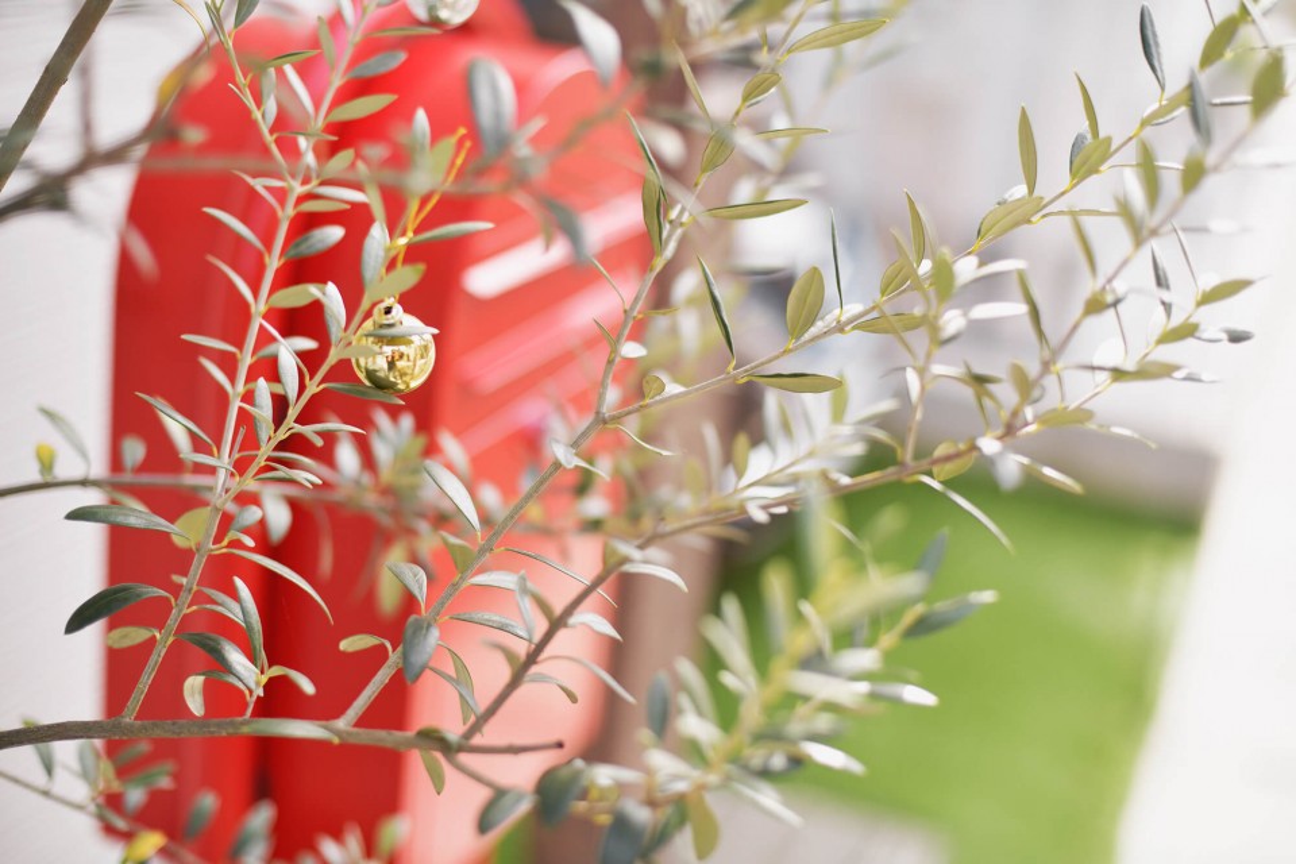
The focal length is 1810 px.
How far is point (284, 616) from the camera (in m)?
1.005
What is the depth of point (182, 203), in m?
0.971
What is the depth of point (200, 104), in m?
0.969
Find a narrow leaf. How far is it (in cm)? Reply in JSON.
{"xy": [837, 35], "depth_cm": 70.8}
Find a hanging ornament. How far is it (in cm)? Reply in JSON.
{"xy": [394, 350], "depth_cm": 75.3}
